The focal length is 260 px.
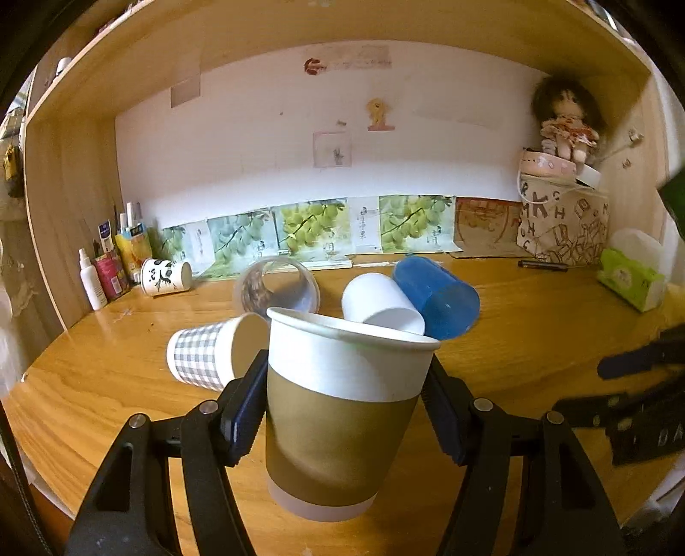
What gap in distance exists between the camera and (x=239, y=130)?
0.42 meters

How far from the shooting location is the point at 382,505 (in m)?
0.11

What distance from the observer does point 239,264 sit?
0.50 metres

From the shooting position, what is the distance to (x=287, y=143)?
438mm

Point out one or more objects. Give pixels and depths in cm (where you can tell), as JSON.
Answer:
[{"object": "brown-and-white paper cup", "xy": [343, 411], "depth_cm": 7.8}, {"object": "panda-print cup", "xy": [167, 276], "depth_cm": 37.9}, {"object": "doll", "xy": [565, 124]}, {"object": "checked paper cup", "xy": [210, 355], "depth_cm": 16.9}, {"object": "wooden desk", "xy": [514, 364], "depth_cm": 20.2}]

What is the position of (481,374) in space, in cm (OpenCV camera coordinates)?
(12.2, 7.8, 20.0)

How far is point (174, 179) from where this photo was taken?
1.520ft

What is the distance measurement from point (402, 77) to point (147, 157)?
1.903ft

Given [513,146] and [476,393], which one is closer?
[476,393]

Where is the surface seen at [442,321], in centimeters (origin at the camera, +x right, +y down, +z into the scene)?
(9.6, 3.4, 24.0)

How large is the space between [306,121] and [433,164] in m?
0.25

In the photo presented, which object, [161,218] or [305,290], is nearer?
[305,290]

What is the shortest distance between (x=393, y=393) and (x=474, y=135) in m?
0.53

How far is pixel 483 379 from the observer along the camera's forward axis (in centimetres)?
19.4

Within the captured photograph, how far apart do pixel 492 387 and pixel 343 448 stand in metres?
0.17

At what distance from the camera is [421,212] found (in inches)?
19.18

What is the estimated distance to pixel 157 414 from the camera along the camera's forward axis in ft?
0.57

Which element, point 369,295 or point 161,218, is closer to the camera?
point 369,295
